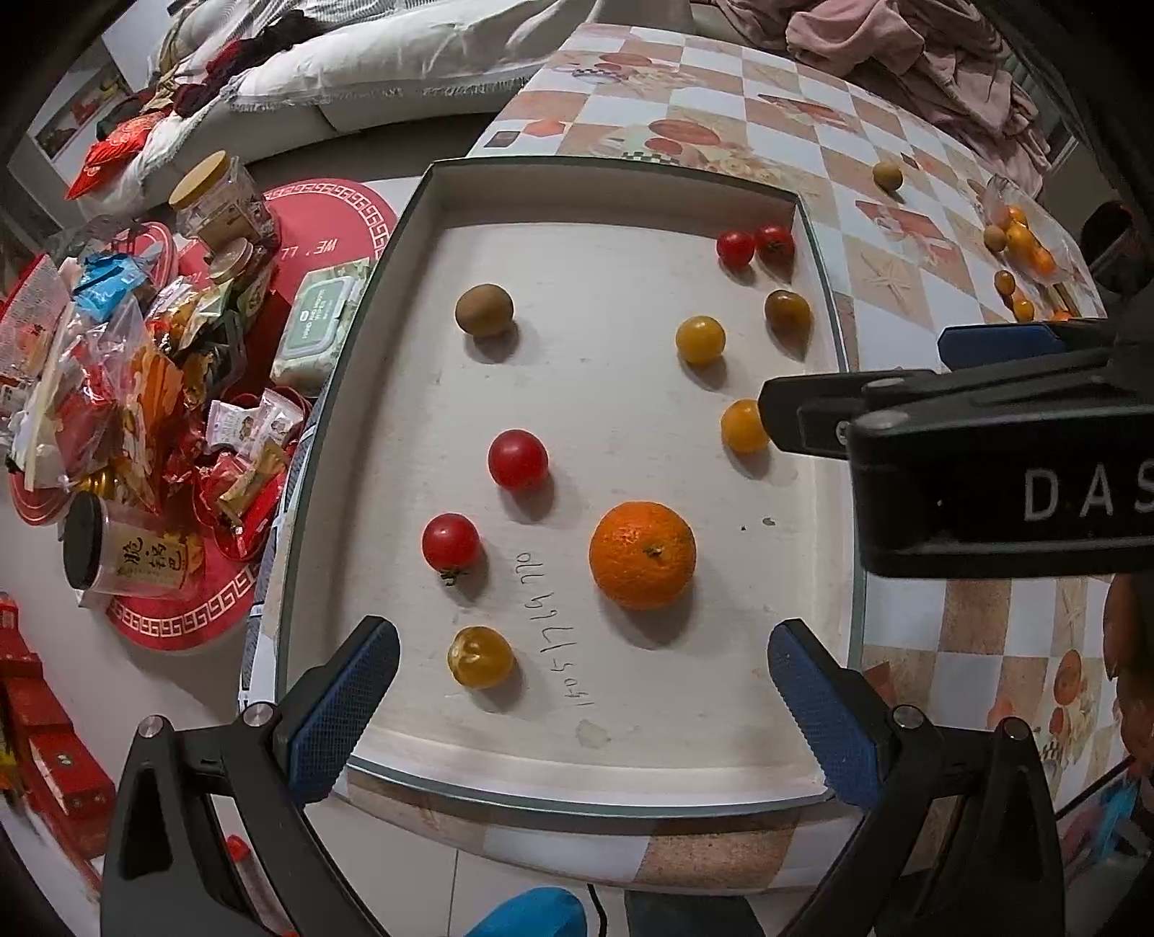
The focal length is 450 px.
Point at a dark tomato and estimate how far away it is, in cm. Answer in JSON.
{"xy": [518, 460], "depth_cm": 15.8}
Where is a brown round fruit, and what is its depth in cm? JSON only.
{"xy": [482, 307], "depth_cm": 17.6}
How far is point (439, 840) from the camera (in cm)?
14.3
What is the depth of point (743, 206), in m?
0.202
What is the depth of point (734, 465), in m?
0.178
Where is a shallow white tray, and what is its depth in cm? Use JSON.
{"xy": [658, 713], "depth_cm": 15.3}
